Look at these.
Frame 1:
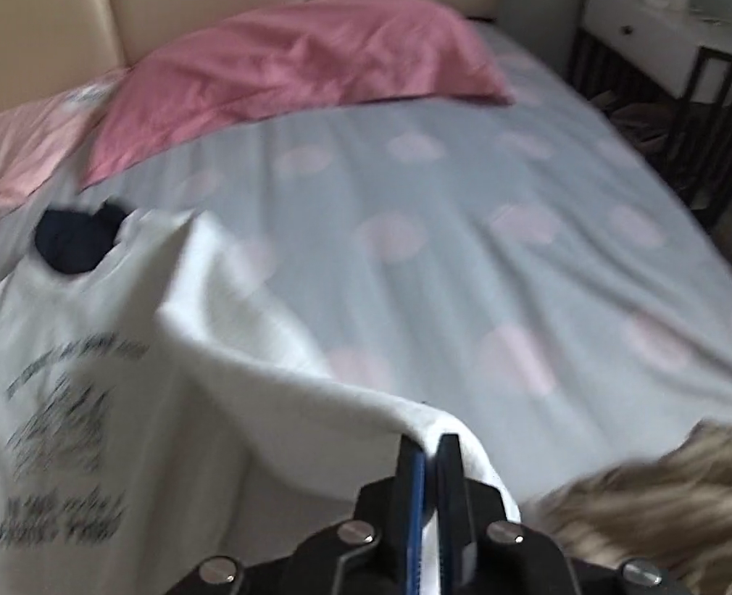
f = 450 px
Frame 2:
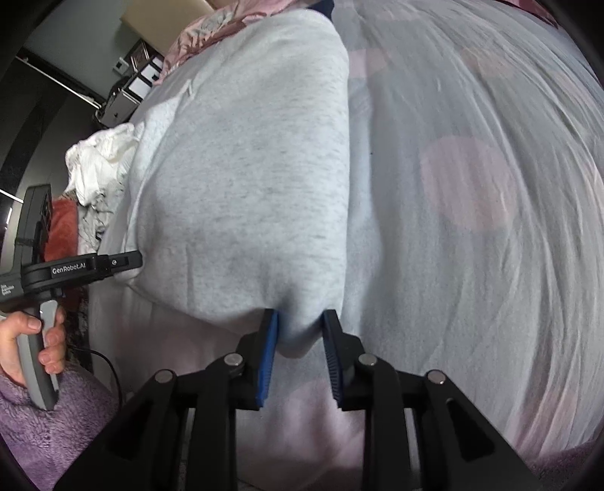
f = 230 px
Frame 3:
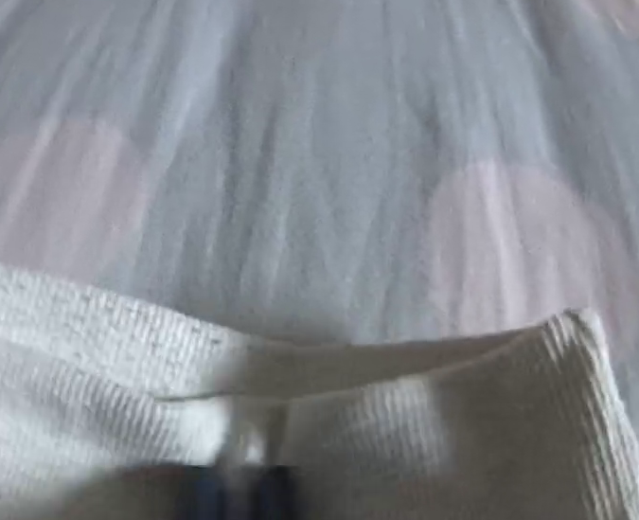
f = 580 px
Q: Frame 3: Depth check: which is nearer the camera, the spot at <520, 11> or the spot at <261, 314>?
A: the spot at <261, 314>
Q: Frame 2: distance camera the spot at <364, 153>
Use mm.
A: 138 mm
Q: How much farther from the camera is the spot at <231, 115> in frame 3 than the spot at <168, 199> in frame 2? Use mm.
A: 40 mm
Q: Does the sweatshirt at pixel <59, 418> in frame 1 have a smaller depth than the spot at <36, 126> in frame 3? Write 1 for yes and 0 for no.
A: 0
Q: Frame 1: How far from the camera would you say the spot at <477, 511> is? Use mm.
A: 84 mm
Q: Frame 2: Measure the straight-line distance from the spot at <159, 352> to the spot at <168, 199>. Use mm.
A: 156 mm
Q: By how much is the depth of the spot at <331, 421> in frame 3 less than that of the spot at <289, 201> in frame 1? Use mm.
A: 393 mm
